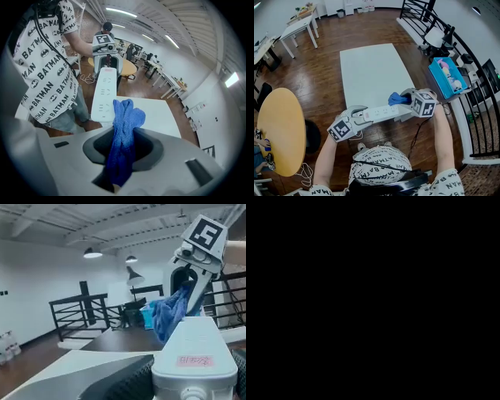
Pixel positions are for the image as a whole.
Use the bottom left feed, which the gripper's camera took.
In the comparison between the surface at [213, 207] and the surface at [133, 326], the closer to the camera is the surface at [133, 326].
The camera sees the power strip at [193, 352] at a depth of 9.1 centimeters.
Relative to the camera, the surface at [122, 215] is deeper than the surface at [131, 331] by 240.0 centimeters.
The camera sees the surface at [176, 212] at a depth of 269.3 centimeters.
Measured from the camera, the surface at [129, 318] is 118.1 centimeters away.
